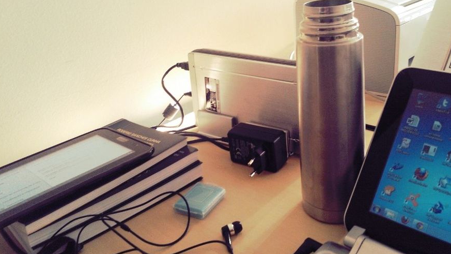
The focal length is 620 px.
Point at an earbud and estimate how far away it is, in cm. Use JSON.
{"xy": [231, 232], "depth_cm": 57.1}
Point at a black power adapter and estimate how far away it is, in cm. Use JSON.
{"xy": [258, 147], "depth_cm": 66.2}
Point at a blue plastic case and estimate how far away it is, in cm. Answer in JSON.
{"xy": [200, 200], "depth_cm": 61.4}
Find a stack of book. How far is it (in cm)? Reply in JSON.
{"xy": [114, 190], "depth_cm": 59.2}
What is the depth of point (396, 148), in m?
0.52
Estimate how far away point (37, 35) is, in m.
0.70
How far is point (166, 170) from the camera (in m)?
0.63
